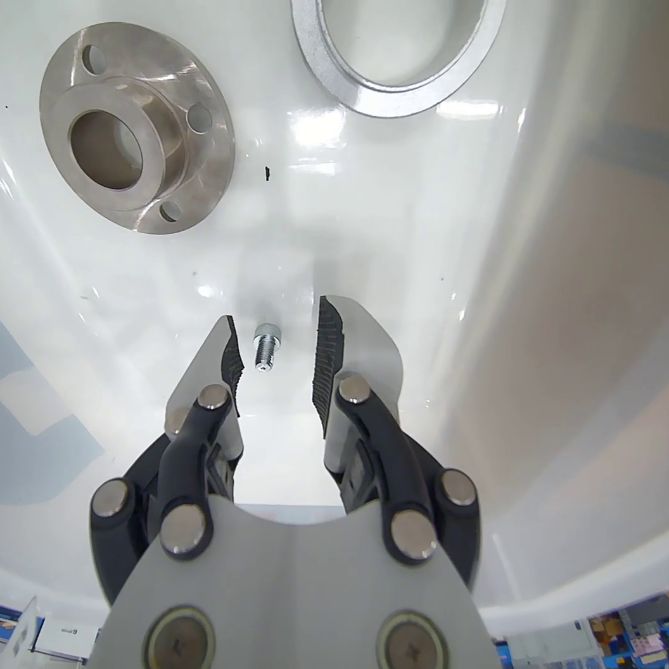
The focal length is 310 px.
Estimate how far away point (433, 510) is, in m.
0.07
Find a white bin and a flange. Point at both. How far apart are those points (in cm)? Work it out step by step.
White bin: pixel (545, 317), depth ~ 9.9 cm
Flange: pixel (189, 177), depth ~ 9.1 cm
Offset in the image plane ~ 12.4 cm
Depth offset = 9.9 - 9.1 = 0.8 cm
Distance = sqrt(offset in the image plane**2 + depth offset**2) = sqrt(12.4**2 + 0.8**2) = 12.4 cm
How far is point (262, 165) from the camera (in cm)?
9.8
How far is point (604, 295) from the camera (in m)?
0.07
